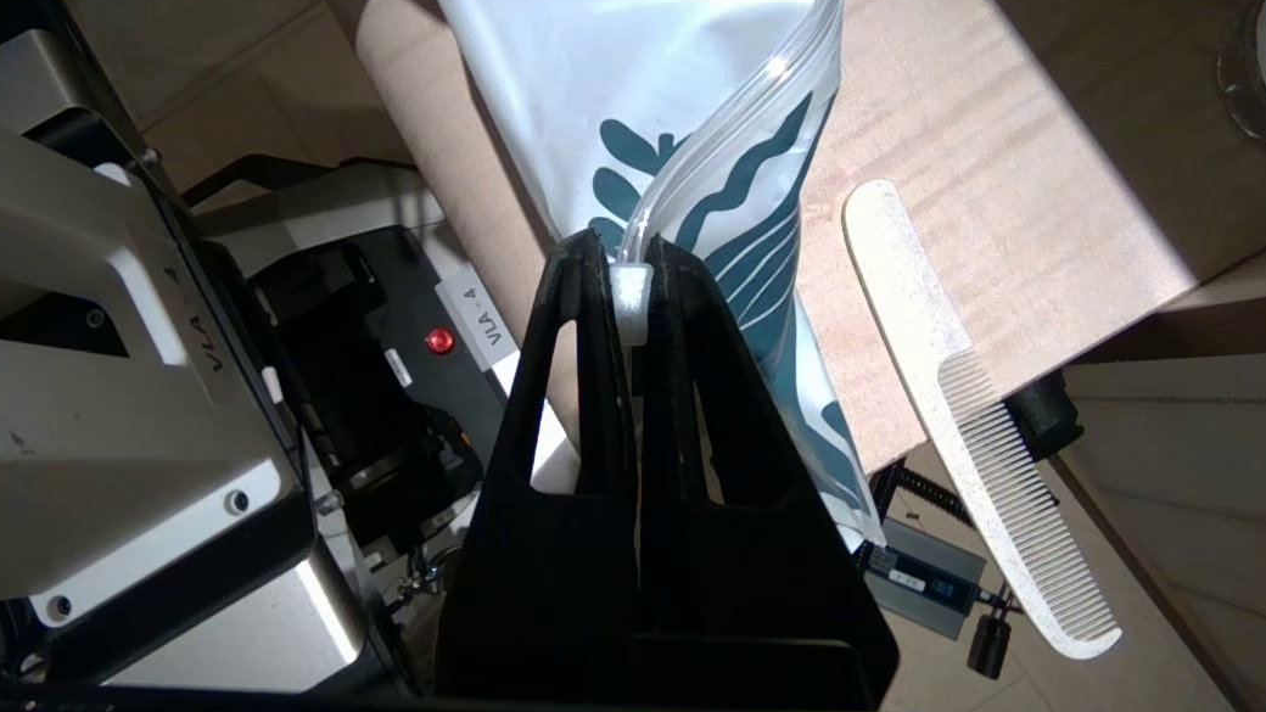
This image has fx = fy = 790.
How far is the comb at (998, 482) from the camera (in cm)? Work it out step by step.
Actual size ≈ 16.6 cm
Edges: (852, 194), (1088, 658)
Size in pixels = √((1088 - 852)² + (658 - 194)²) = 521 px
Distance from the camera = focal length · actual size / size in pixels = 790 · 16.6 / 521 = 25.2 cm
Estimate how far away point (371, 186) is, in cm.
83.0
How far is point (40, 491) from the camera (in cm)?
24.0
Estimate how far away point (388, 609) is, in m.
0.403
